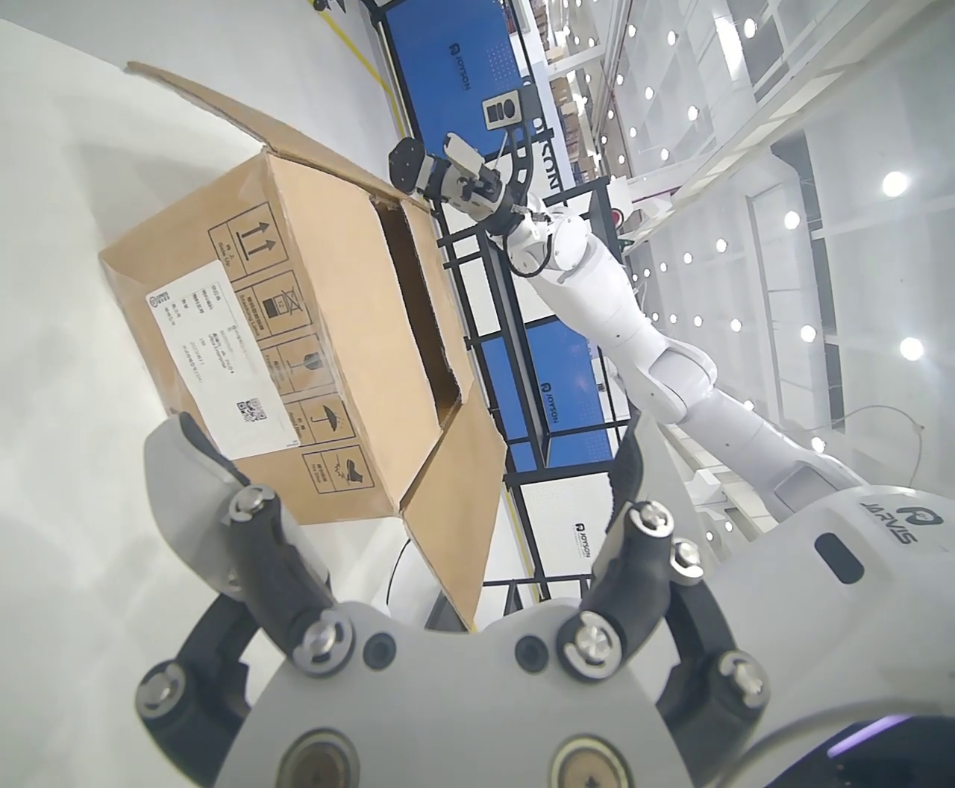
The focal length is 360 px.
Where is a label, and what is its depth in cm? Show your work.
Location: (197, 310)
Endpoints: (182, 277), (259, 454)
Span in the image = sqrt((259 - 182)**2 + (454 - 277)**2) = 193 px
Physical span ~ 12.5 cm
Distance from the camera = focal length * physical span / span in the image = 360 * 12.5 / 193 = 23.3 cm
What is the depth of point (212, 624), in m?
0.075
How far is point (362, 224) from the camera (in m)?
0.270
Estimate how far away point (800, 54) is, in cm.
315.0
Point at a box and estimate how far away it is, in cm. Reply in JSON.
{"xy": [286, 302], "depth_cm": 20.8}
